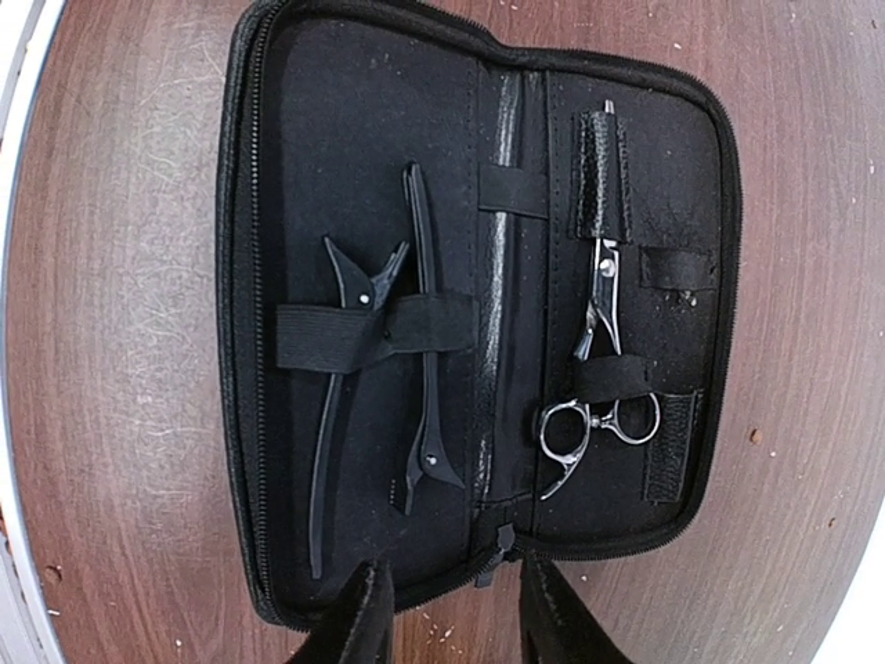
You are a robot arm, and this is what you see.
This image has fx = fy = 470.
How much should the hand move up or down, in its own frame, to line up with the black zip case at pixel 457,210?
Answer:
60 mm up
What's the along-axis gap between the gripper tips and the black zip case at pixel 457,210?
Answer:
102 mm
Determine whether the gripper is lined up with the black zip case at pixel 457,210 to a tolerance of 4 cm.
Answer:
no
